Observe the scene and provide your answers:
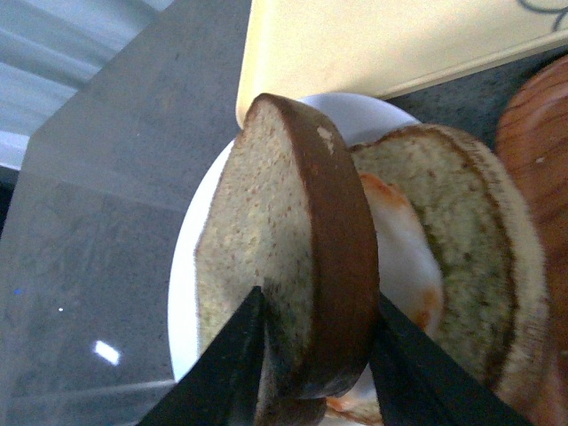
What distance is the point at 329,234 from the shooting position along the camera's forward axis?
3.10 inches

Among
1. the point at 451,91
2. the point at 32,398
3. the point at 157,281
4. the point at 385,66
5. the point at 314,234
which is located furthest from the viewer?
the point at 32,398

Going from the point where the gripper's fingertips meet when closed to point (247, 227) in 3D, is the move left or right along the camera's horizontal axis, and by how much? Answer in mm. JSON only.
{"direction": "left", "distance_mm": 20}

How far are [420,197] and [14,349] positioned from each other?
0.743 meters

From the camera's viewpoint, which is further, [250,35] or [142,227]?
[142,227]

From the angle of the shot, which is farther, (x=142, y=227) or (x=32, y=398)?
(x=32, y=398)

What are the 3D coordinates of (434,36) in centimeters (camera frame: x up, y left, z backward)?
(9.4, -7.8, -18.3)

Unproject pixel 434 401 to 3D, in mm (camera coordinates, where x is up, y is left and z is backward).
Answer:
(-33, -27, -63)

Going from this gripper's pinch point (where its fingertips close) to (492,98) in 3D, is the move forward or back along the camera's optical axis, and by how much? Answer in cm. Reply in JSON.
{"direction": "forward", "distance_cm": 5.6}

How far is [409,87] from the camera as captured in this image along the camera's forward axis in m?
0.184

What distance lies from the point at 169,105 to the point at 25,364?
0.479 meters

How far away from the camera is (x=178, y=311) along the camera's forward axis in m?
0.254

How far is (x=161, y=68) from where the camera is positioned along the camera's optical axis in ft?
1.491

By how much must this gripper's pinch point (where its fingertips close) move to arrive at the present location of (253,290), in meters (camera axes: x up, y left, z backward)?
(0.002, 0.016, 0.003)

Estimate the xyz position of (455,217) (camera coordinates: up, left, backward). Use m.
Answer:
(0.000, -0.052, -0.106)

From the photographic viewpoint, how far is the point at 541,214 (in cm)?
13.1

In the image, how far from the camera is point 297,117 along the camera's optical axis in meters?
0.097

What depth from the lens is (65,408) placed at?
1.422ft

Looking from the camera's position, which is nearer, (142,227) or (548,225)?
(548,225)

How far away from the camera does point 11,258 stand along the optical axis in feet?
2.564

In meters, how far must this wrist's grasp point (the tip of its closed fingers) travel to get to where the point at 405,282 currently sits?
0.029

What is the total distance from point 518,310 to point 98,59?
726 mm

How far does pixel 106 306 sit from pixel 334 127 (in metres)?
0.410

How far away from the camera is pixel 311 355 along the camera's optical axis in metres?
0.076

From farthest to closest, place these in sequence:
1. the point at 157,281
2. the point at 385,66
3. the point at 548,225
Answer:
1. the point at 157,281
2. the point at 385,66
3. the point at 548,225

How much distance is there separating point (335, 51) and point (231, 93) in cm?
12.3

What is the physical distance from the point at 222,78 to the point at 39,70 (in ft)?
1.747
